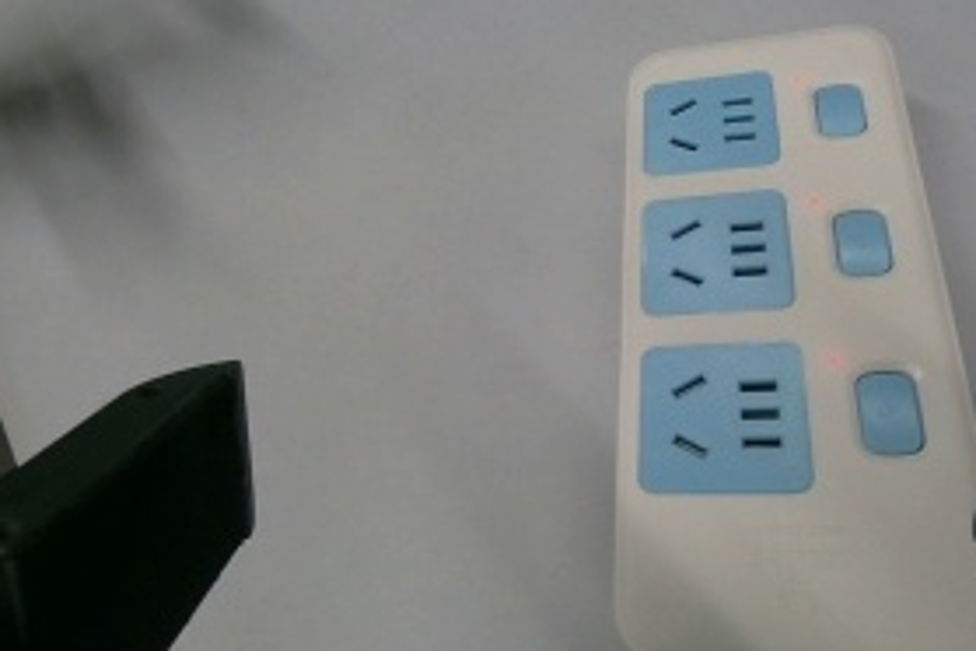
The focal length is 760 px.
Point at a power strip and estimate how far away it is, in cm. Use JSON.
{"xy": [809, 582], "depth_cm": 14.0}
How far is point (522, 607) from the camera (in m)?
0.180
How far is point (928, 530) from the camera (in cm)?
13.9
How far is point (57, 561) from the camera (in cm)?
6.0
